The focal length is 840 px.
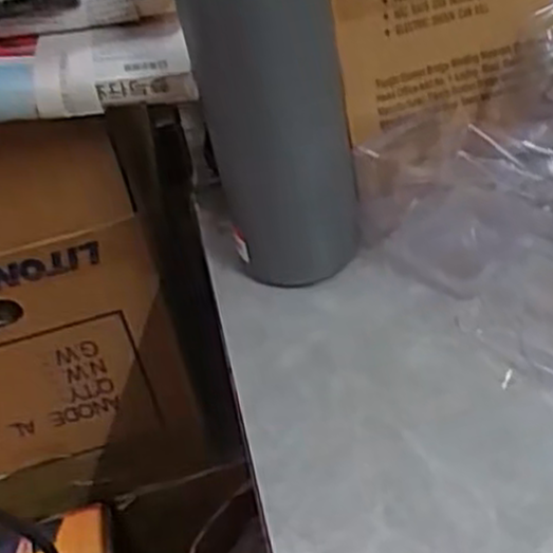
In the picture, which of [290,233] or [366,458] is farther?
[290,233]

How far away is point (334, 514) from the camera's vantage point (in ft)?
1.352

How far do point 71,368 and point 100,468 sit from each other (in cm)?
13.8

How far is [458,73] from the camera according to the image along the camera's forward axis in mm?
573

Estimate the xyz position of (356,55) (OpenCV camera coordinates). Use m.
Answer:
(0.053, -0.143, 0.539)

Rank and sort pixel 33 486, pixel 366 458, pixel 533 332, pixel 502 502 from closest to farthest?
1. pixel 502 502
2. pixel 366 458
3. pixel 533 332
4. pixel 33 486

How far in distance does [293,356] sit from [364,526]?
0.417 feet

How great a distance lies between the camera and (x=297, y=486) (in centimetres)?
42.8

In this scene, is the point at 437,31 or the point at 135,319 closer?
the point at 437,31

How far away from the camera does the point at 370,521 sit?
406mm

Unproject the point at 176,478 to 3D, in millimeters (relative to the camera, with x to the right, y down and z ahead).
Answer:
(-100, 206, 867)

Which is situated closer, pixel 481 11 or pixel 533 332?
pixel 533 332

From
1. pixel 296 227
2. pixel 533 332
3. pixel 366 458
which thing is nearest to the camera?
pixel 366 458

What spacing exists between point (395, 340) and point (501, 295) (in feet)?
0.240

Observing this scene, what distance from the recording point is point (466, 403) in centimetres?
45.1

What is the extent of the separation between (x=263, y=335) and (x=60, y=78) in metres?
0.193

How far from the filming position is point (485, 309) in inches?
19.66

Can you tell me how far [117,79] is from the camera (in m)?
0.512

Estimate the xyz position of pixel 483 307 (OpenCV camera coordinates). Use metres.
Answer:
(0.127, 0.019, 0.500)

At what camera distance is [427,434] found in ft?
1.445

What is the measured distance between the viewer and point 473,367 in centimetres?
46.9

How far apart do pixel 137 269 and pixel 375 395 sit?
0.293 meters

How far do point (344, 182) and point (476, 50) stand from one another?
0.461ft
